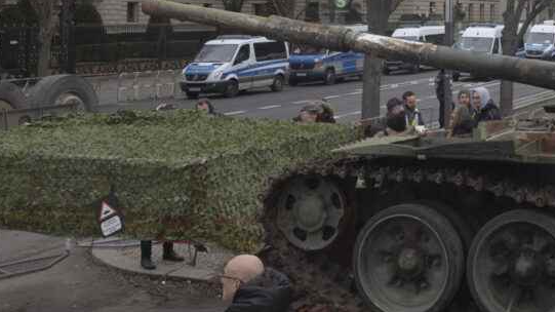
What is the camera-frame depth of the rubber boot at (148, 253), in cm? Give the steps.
Edges: (144, 239), (148, 270)
Physical size across the view ≈ 32.2 cm
Size in the image = sqrt((148 - 144)^2 + (270 - 239)^2) = 31 px
Focal length ≈ 1060 px
Depth = focal length * physical size / size in the image = 1060 * 32.2 / 31 = 1101.0 cm
